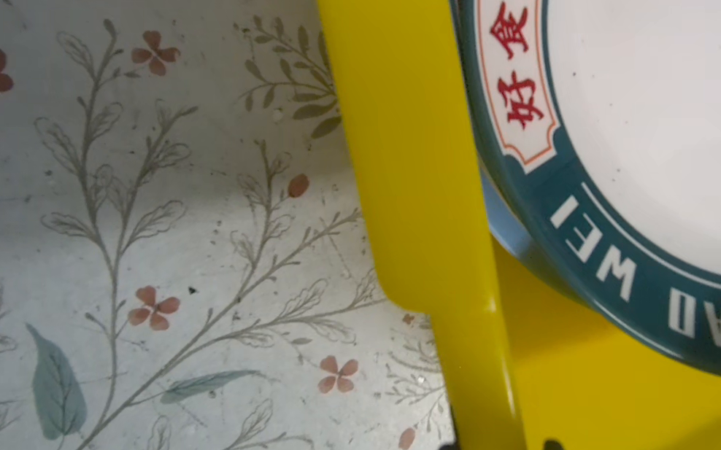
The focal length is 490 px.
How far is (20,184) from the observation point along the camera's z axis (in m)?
0.178

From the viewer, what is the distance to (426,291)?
0.083 m

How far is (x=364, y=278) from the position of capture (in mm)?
182

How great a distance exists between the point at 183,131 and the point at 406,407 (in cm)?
11.7

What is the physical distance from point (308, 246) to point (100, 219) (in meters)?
0.061

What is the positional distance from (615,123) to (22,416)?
0.200 metres

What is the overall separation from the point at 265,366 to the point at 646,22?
0.162 m

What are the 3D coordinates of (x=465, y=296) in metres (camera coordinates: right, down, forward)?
(0.018, 0.011, 0.082)

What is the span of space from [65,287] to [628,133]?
0.177 meters

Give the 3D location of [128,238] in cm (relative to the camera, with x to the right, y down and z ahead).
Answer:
(-6.9, 0.3, 18.0)

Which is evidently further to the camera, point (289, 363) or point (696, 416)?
point (289, 363)

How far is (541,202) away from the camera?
0.123m

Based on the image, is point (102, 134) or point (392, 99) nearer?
point (392, 99)

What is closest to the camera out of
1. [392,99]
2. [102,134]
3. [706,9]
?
[392,99]

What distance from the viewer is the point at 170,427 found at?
0.191m

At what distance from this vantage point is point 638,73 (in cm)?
12.5

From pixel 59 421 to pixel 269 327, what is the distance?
66 mm

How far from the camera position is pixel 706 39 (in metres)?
0.121

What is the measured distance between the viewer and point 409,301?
84 millimetres

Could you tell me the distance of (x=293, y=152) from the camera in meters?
0.175

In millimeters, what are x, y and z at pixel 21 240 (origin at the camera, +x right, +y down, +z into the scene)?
(-96, 3, 181)

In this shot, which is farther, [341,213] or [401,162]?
[341,213]

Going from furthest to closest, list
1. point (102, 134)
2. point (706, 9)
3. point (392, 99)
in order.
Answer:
point (102, 134)
point (706, 9)
point (392, 99)
